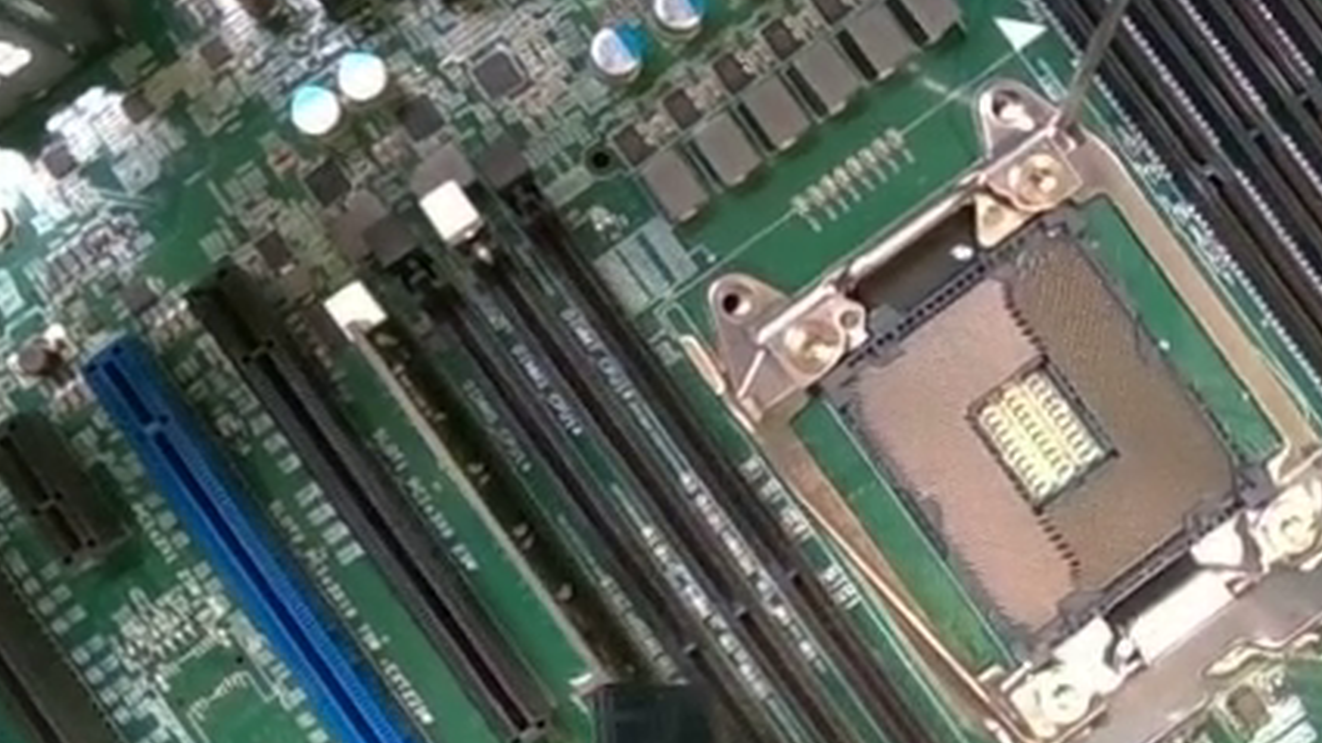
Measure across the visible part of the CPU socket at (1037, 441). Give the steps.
True size ≈ 7.8 cm
Endpoints: (855, 574), (1227, 303)
Size in pixels = √((1227 - 855)² + (574 - 303)²) = 460 px
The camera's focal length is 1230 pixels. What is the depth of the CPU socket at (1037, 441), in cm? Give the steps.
Depth = focal length · true size / size in pixels = 1230 · 7.8 / 460 = 20.9 cm
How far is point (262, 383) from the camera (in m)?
0.19
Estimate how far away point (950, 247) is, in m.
0.20
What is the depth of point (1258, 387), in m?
0.20
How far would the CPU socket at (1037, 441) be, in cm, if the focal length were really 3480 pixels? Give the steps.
Depth = focal length · true size / size in pixels = 3480 · 7.8 / 460 = 59.0 cm
